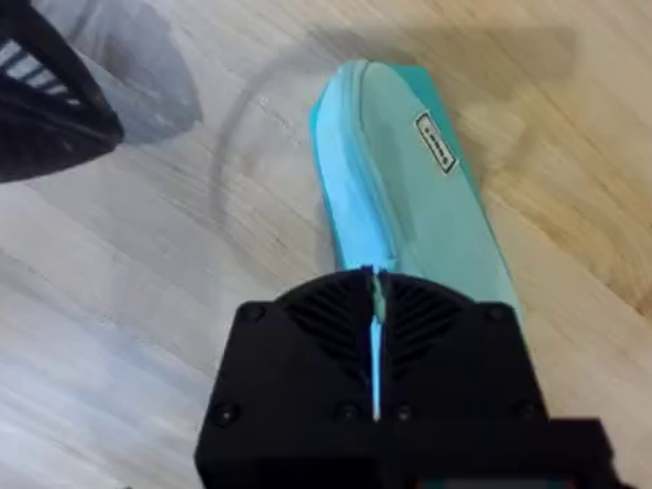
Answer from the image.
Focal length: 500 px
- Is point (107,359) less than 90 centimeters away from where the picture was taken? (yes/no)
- Yes
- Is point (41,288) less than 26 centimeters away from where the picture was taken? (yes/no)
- No
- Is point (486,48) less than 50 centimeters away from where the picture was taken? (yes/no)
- Yes
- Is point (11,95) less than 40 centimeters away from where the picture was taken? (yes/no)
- Yes
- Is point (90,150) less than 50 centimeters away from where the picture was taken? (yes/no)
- Yes
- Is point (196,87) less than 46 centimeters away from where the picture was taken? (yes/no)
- Yes
